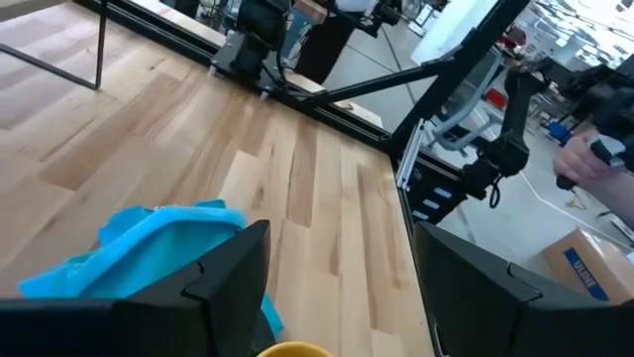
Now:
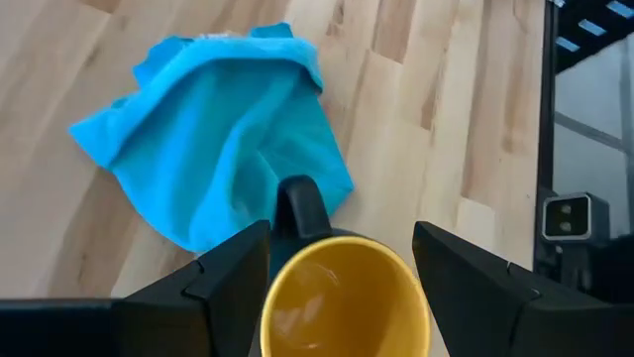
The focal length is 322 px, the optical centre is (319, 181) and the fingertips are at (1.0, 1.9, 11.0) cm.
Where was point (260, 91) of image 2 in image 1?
[205, 246]
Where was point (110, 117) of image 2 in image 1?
[71, 270]
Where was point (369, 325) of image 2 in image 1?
out of view
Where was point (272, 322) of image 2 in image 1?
out of view
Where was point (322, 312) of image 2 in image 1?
out of view
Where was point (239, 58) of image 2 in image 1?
[194, 220]
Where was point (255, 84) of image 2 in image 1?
[202, 240]
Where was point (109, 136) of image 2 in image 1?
[67, 286]
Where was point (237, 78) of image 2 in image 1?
[189, 235]
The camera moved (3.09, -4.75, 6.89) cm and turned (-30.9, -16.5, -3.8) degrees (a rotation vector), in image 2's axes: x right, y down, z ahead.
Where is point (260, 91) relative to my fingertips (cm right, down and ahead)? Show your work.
Match in image 1: (205, 246)
Lens distortion: small
With the camera's turn undone = (205, 246) rotated by (30.9, 16.5, 3.8) degrees = (303, 63)
Parallax in x = 303 - 260 = 43 px
Pixels from centre = 303 - 319 = -16 px
Depth = (focal length * move right - pixels from centre * move ahead) / parallax = (322 * 3.09 - (-16) * 6.89) / 43 = (994.98 - (-110.24)) / 43 = 1105.22 / 43 = 25.7 cm
Right of the camera = (x - centre x) * depth / focal length = (260 - 319) * 25.7 / 322 = -4.7 cm
Down from the camera = (y - centre y) * depth / focal length = (91 - 181) * 25.7 / 322 = -7.2 cm
Offset = (right, down, depth) - fingertips = (-4.7, -7.2, 25.7) - (1.0, 1.9, 11.0) = (-5.7, -9.1, 14.7) cm
Is that point where the fingertips would close? no
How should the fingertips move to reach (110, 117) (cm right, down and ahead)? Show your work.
Match in image 1: (71, 270)
Lens distortion: small
With the camera's turn undone = (71, 270) rotated by (30.9, 16.5, 3.8) degrees = (195, 79)
Parallax in x = 195 - 110 = 85 px
Pixels from centre = 195 - 319 = -124 px
Depth = (focal length * move right - pixels from centre * move ahead) / parallax = (322 * 3.09 - (-124) * 6.89) / 85 = (994.98 - (-854.36)) / 85 = 1849.34 / 85 = 21.8 cm
Right of the camera ~ -14.3 cm
Down from the camera ~ -4.4 cm
Offset = (right, down, depth) - fingertips = (-14.3, -4.4, 21.8) - (1.0, 1.9, 11.0) = (-15.3, -6.3, 10.8) cm
Is that point where the fingertips would close? no
